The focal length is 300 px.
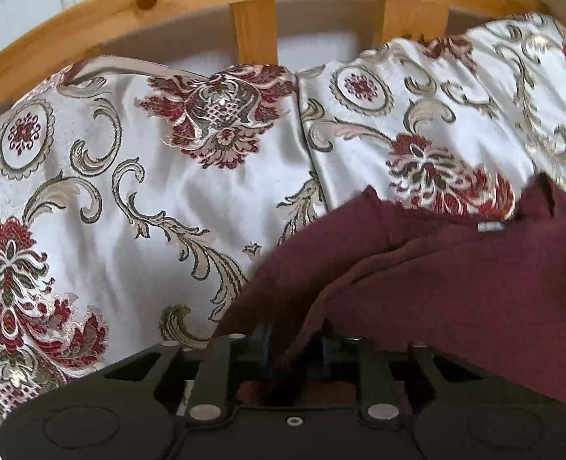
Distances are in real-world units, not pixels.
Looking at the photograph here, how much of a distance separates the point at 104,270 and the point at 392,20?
0.418m

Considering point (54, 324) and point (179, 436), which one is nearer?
point (179, 436)

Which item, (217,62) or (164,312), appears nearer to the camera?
(164,312)

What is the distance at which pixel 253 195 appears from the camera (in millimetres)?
236

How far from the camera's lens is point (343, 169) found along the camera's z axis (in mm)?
227

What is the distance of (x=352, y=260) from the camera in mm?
182

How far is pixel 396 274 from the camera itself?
0.167m

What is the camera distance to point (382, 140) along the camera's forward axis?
0.808 ft

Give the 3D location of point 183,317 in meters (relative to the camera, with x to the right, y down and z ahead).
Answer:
(-0.065, 0.056, 0.185)

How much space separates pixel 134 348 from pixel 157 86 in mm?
235

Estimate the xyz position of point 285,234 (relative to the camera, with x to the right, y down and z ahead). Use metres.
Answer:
(0.002, 0.003, 0.217)

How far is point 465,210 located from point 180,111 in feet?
0.862

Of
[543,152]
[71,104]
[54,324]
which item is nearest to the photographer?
[54,324]

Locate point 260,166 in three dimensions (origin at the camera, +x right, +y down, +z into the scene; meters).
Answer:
(-0.019, -0.053, 0.250)

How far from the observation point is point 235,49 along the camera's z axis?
0.978 feet

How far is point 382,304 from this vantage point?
15.5cm

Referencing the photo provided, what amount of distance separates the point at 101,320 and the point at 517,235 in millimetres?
318

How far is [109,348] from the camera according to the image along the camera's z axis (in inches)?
6.61

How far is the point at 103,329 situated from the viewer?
0.172 meters

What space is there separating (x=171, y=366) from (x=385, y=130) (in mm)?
252

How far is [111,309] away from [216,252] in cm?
8.7

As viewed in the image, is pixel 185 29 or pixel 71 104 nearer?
pixel 71 104

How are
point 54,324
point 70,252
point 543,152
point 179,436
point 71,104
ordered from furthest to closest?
1. point 543,152
2. point 71,104
3. point 70,252
4. point 54,324
5. point 179,436
